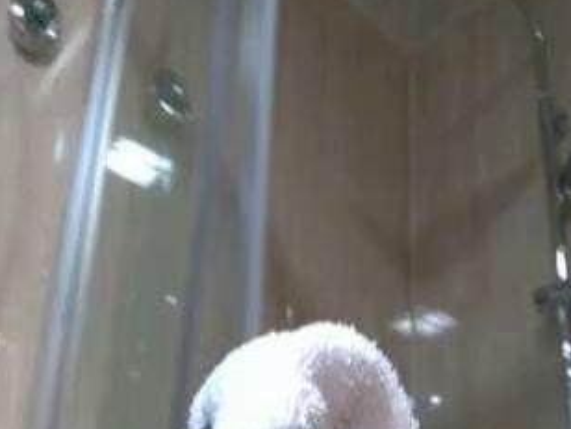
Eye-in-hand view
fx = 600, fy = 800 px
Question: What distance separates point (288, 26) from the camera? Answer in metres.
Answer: 1.41

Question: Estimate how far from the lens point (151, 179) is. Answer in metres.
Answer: 0.83

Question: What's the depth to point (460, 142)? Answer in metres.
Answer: 1.46

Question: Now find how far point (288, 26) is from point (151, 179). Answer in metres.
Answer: 0.68

